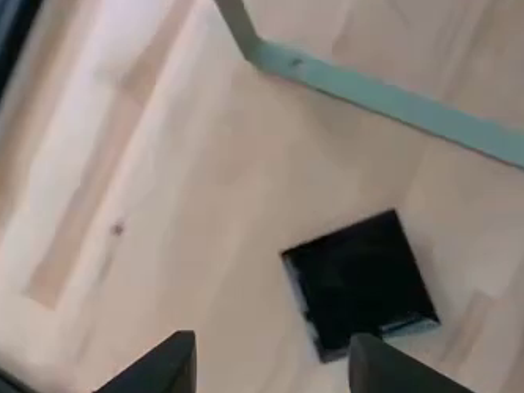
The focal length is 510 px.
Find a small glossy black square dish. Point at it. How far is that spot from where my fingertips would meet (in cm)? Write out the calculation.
Where the fingertips would meet: pixel (282, 360), depth ~ 11.0 cm
Small glossy black square dish: pixel (361, 280), depth ~ 26.2 cm
Forward = object depth - fingertip depth = 26.2 - 11.0 = 15.2 cm
Right of the fingertips ~ 5.5 cm
Down from the fingertips ~ -1.4 cm
Total distance = sqrt(forward**2 + right**2 + down**2) = sqrt(15.2**2 + 5.5**2 + (-1.4)**2) = 16.2 cm
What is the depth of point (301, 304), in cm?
27.3
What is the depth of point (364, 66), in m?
0.275
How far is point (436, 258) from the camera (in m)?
0.266
